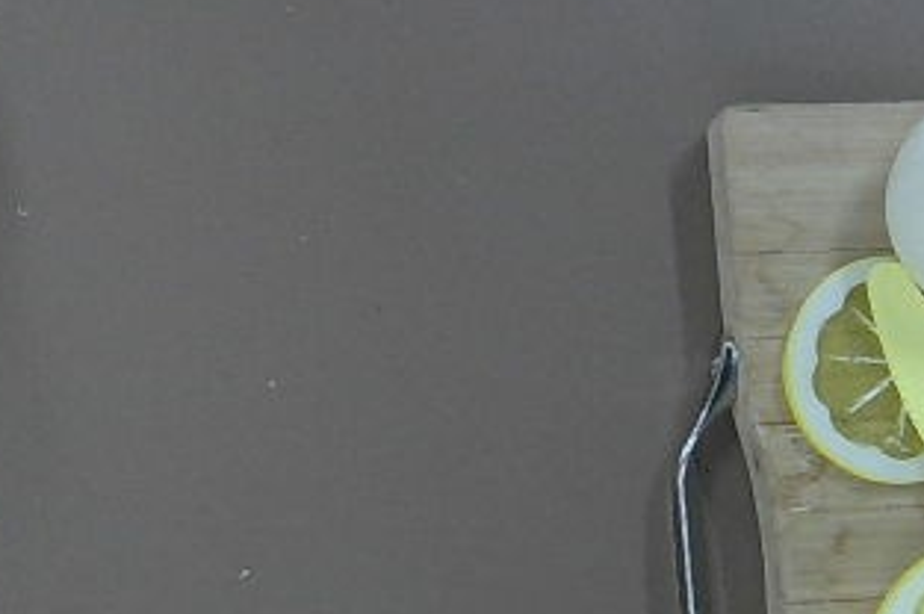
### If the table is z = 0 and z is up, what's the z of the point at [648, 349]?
0 centimeters

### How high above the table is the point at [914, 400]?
2 centimeters

